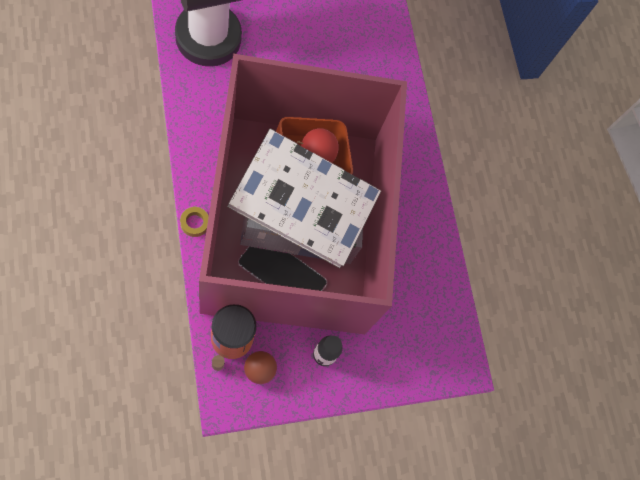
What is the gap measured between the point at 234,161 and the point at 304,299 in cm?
38.3

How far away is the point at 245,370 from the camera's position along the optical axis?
1350 mm

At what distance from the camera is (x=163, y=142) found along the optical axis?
232.6 cm

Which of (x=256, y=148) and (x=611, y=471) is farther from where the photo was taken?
(x=611, y=471)

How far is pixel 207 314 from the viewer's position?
1407 millimetres

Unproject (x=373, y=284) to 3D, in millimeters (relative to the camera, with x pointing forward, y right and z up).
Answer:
(1363, 92, -77)

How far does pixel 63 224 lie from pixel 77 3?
720 millimetres

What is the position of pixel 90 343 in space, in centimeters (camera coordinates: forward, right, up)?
(211.6, -61.4, -27.7)

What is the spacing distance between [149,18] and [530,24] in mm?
1182

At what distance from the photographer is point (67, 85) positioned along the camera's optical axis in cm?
234.0

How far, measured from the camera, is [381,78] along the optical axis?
1.35m

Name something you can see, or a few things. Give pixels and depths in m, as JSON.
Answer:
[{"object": "phone", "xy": [280, 269], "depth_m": 1.441}, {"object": "can", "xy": [233, 331], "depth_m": 1.294}]

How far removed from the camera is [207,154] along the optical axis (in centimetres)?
150.4

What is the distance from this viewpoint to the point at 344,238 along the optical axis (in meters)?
1.31

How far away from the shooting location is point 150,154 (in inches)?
90.88

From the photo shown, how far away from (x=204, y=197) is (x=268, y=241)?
20.0 cm

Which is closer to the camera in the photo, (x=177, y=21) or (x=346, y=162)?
(x=346, y=162)

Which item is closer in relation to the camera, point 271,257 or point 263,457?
point 271,257
